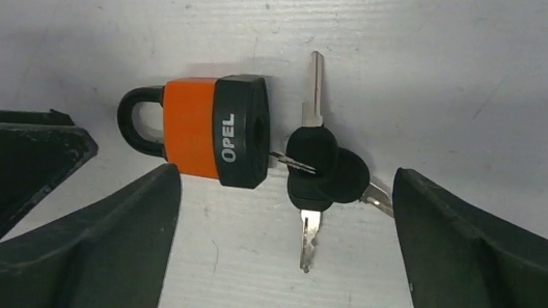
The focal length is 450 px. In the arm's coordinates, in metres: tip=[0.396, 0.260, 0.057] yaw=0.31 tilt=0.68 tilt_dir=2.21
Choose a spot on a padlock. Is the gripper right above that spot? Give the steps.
Padlock: at (214, 143)
Spot straight below the gripper: (309, 143)
Error right in the picture ≈ -0.036 m
Error up in the picture ≈ 0.001 m
Picture right, in the arm's axes = (cos(yaw), sin(yaw)) = (cos(0.31), sin(0.31)) = (0.952, 0.305)
Picture up, in the arm's axes = (-sin(yaw), cos(yaw)) = (-0.305, 0.952)
Move = error right * picture right + error up * picture up = -0.036 * (0.952, 0.305) + 0.001 * (-0.305, 0.952) = (-0.035, -0.010) m
Target = tip + move = (0.396, 0.260) + (-0.035, -0.010) = (0.361, 0.250) m
Distance to move = sqrt((-0.035)^2 + (-0.010)^2) = 0.036 m
Lined up (within 0.02 m)? 0.036 >= 0.02, so no
